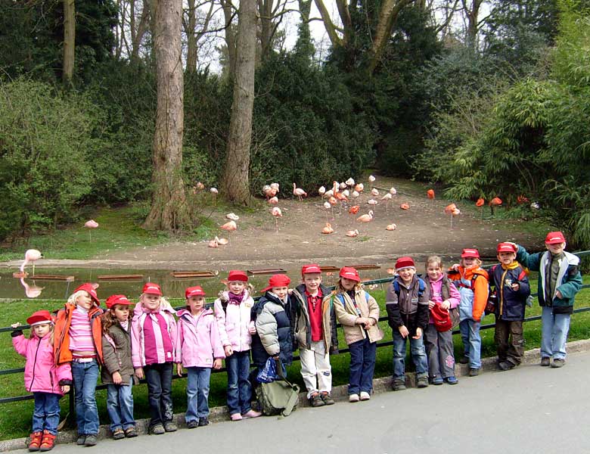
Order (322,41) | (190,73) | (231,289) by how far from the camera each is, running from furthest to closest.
(322,41) → (190,73) → (231,289)

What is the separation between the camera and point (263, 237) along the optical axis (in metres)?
18.5

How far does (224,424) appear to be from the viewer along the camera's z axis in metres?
5.61

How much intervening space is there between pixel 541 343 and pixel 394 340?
1.88 metres

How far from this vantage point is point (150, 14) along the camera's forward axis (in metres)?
32.0

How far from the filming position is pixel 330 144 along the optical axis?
25.9 metres

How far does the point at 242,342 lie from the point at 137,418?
1.12m

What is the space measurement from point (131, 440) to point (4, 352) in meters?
2.48

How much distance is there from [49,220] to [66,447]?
464 inches

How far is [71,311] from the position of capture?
217 inches

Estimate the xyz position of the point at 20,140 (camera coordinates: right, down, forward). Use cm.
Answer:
(-672, -212, 1589)

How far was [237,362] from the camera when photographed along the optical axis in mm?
5871

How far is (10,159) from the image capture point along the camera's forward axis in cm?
1544

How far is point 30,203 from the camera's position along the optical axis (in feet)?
53.3

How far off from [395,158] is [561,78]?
53.0ft

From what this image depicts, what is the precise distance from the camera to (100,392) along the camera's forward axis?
621 centimetres

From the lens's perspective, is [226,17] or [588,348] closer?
[588,348]

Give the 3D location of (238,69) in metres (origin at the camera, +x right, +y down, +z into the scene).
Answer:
(-1.84, -5.12, 21.20)

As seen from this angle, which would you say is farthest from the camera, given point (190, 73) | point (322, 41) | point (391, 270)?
point (322, 41)

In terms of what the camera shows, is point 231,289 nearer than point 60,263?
Yes

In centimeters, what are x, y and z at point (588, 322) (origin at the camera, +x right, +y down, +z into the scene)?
(362, 118, 802)

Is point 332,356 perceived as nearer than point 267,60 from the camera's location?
Yes

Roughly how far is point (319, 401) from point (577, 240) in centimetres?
938
